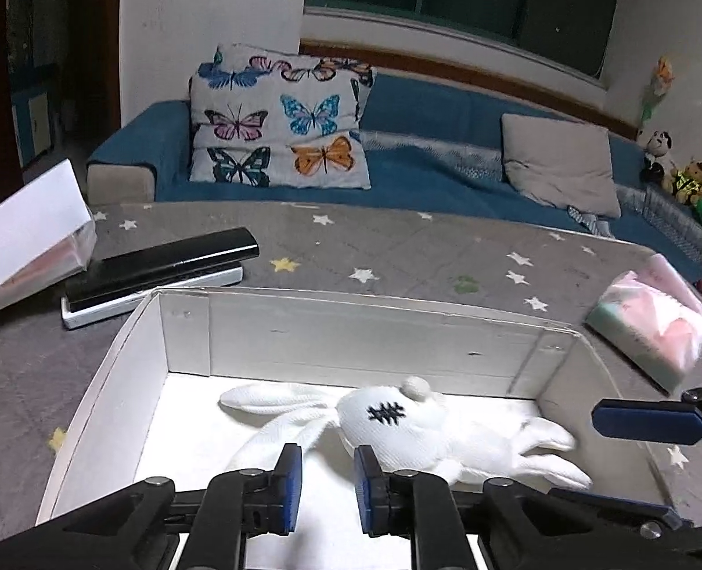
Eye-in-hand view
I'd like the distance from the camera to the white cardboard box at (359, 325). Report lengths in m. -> 0.245m
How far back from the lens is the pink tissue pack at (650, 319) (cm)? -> 32.8cm
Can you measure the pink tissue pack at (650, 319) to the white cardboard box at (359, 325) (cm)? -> 28.4cm
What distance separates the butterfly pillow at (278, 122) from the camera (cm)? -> 137.2cm
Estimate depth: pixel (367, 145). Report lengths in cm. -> 168.4cm
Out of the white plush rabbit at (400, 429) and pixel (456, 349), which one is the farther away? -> Pixel (456, 349)
